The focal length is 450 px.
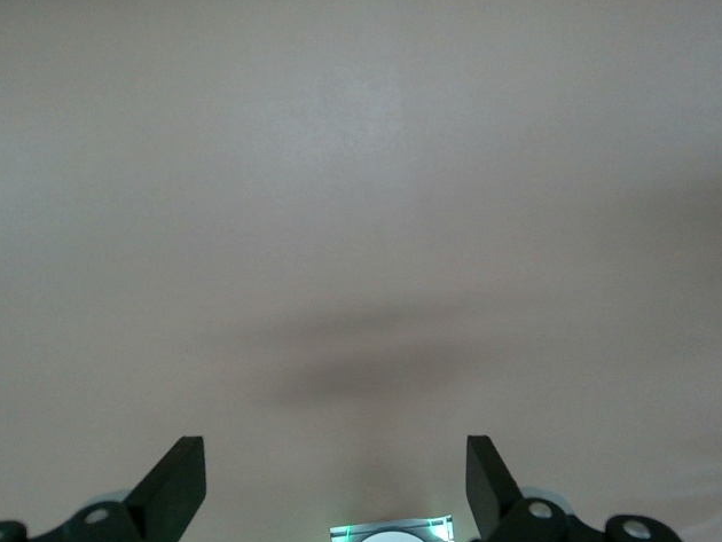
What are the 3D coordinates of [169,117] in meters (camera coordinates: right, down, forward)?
(-0.237, -0.189, 0.549)

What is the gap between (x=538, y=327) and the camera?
59.6cm

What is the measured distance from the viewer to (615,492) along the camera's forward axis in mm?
636

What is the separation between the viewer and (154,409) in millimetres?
623

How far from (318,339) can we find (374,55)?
0.37 meters

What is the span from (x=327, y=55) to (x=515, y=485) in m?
0.53

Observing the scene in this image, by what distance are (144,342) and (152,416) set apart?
0.11 m

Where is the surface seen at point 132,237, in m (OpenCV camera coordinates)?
(-0.297, -0.043, 0.578)

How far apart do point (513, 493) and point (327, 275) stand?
1.587 ft

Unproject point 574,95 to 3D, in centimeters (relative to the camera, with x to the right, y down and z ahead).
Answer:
(26.1, -21.4, 53.7)

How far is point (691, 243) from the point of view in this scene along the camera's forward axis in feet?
1.86

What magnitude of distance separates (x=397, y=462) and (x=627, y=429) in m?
0.33

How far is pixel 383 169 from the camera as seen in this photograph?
22.05 inches

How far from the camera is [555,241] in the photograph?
572mm

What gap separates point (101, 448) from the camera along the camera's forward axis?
0.64m

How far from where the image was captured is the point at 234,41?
0.53 metres

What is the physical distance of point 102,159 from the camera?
1.840 ft

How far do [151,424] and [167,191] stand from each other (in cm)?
32.9
